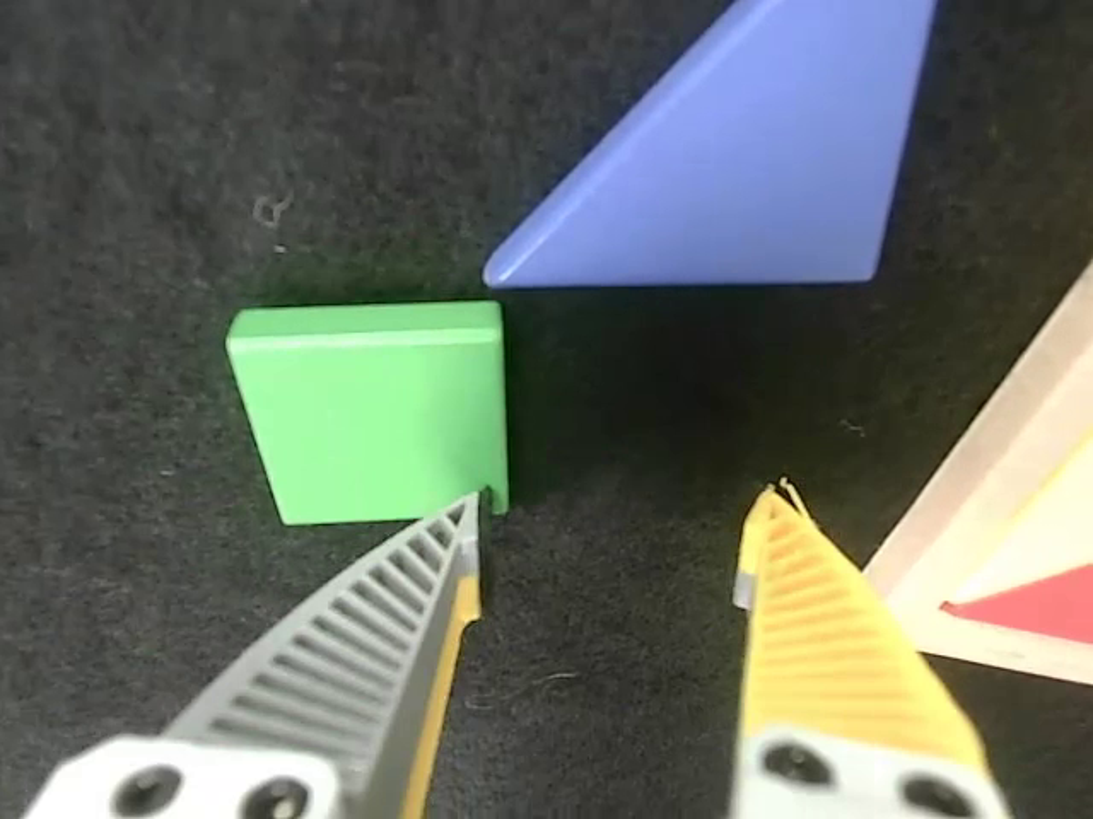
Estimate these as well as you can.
Query: How wide does the hand have to open to take the green square, in inches?
Result: 1.4 inches
Query: What depth would a depth sensor at the camera report for the purple triangle, in inches?
Result: 3.4 inches
Query: What distance is the green square from the camera at, in inches?
Result: 4.2 inches
